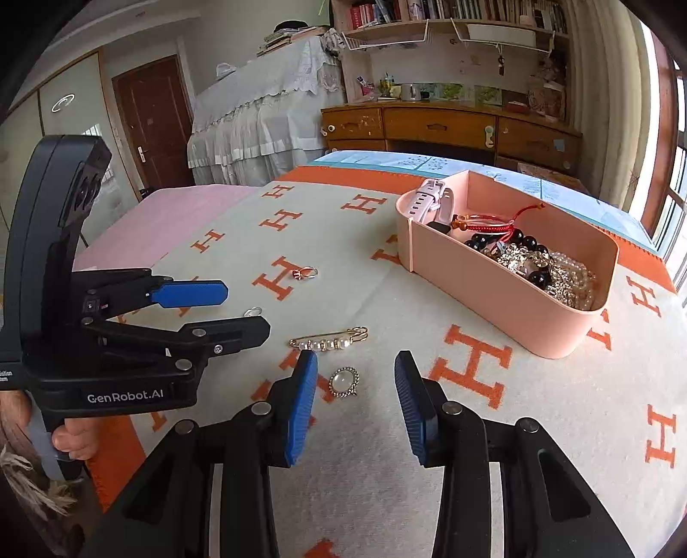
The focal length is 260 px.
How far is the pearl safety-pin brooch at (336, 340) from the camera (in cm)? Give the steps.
True size ≈ 4.2 cm
Edges: (295, 348), (368, 334)
Size in the image = sqrt((368 - 295)^2 + (348 - 334)^2) = 74 px
Distance from the camera = focal length * true size / size in the image = 260 * 4.2 / 74 = 14.8 cm
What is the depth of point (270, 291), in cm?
18.7
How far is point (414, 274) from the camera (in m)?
0.179
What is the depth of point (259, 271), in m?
0.209
